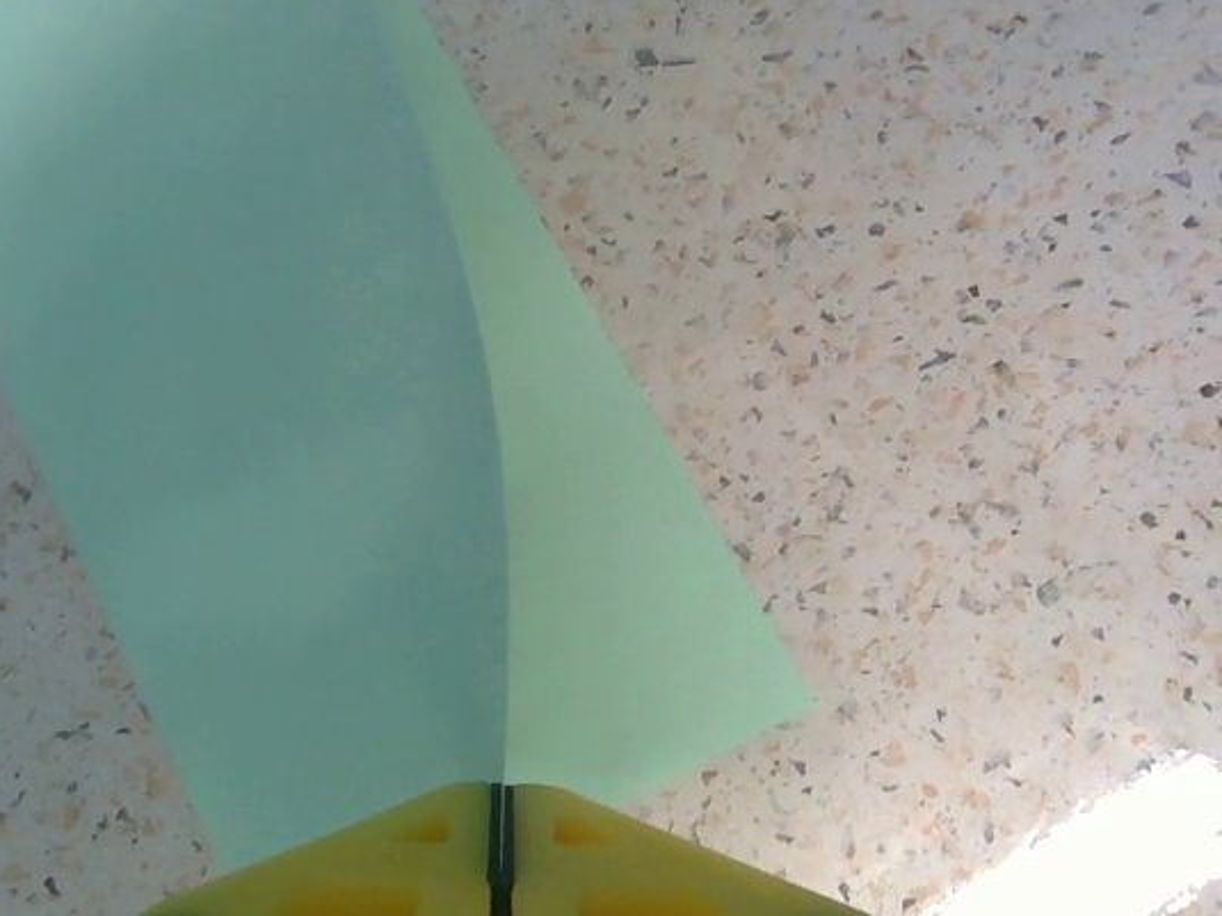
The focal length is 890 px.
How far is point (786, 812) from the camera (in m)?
0.134
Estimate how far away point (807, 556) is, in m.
0.137
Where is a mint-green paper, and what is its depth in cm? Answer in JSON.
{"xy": [250, 252], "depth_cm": 15.6}
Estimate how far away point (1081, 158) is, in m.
0.136
